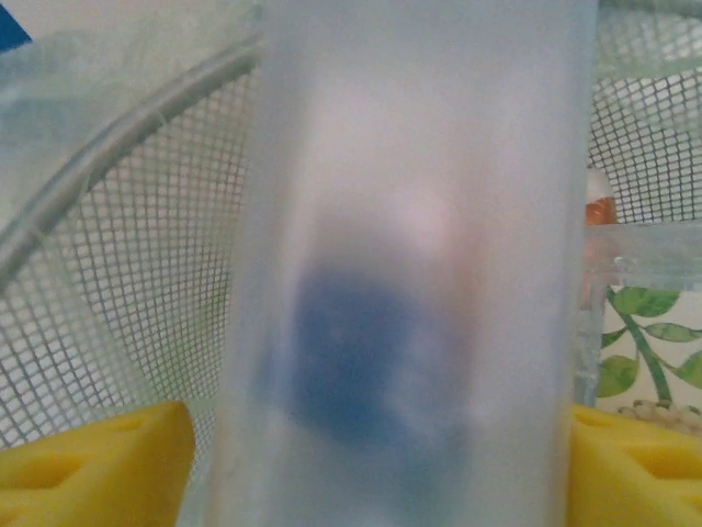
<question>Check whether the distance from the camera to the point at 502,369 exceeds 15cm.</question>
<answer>no</answer>
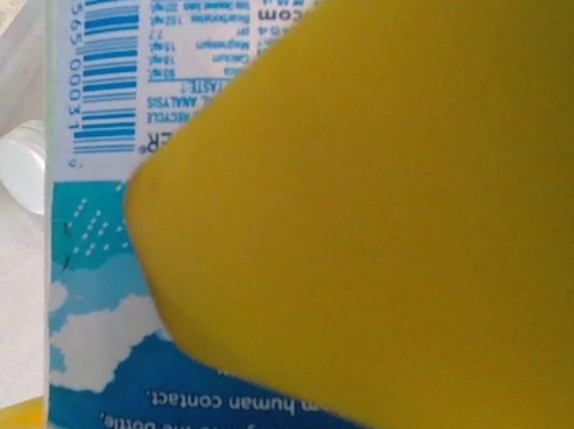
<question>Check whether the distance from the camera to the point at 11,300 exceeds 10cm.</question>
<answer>yes</answer>
